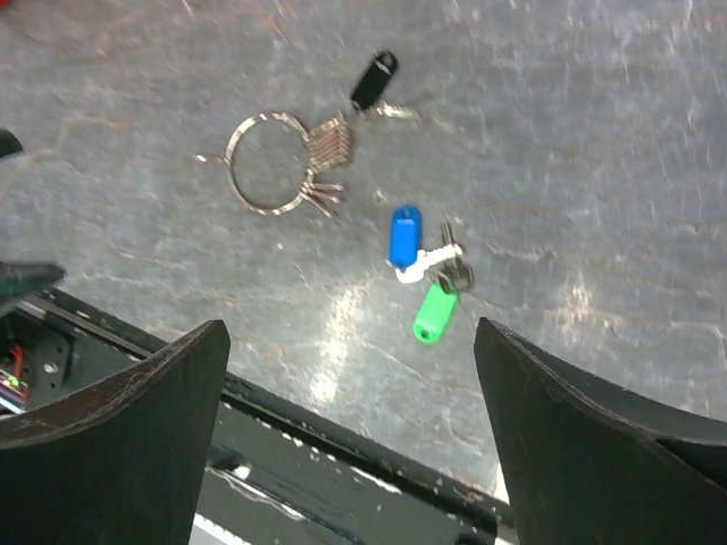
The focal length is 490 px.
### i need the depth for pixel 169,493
100 mm from the camera.

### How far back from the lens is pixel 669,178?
I'd estimate 314 mm.

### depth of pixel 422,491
It's 393 mm away.

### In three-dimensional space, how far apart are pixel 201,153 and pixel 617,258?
Around 342 mm, point to point.

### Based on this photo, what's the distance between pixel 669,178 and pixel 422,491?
Around 290 mm.

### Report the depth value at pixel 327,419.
Depth: 406 mm.

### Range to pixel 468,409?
The depth is 367 mm.

